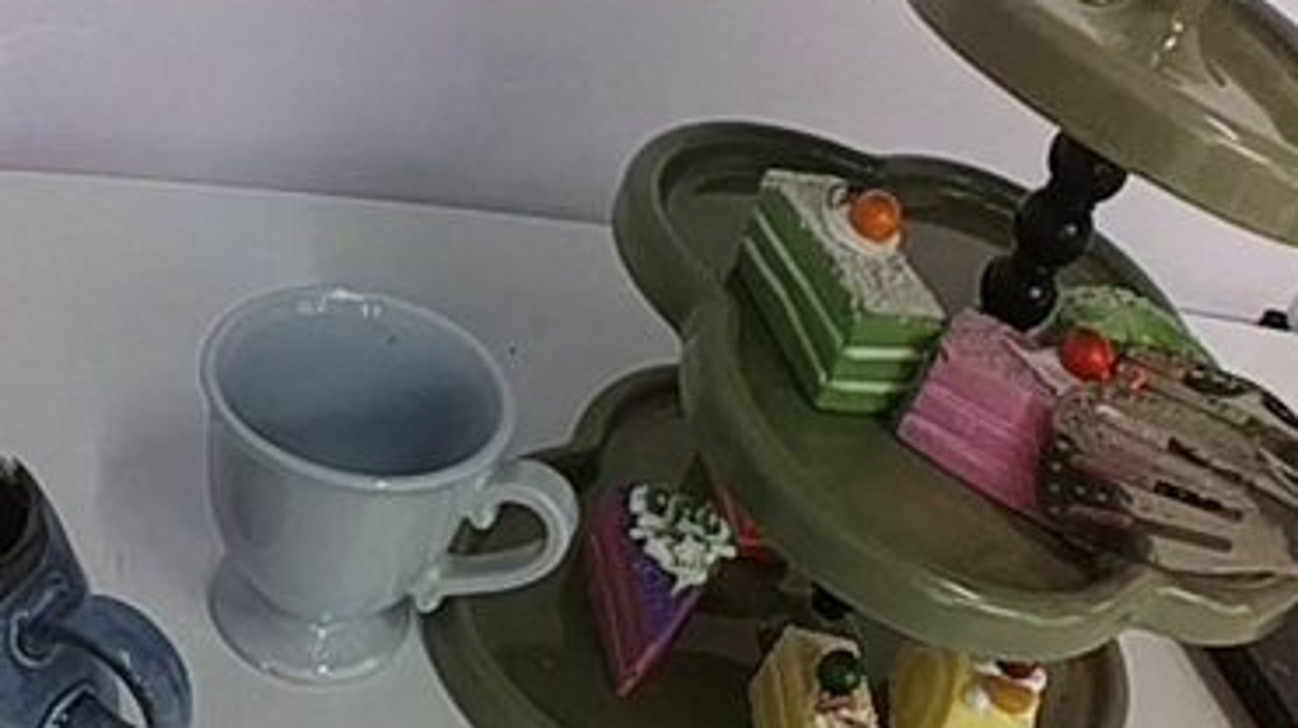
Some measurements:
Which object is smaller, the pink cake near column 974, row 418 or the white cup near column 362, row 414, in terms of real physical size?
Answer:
pink cake
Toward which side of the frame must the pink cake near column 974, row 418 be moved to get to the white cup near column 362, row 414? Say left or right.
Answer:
left
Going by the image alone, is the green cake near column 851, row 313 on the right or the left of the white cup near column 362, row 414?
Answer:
right
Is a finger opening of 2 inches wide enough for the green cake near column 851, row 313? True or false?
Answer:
True
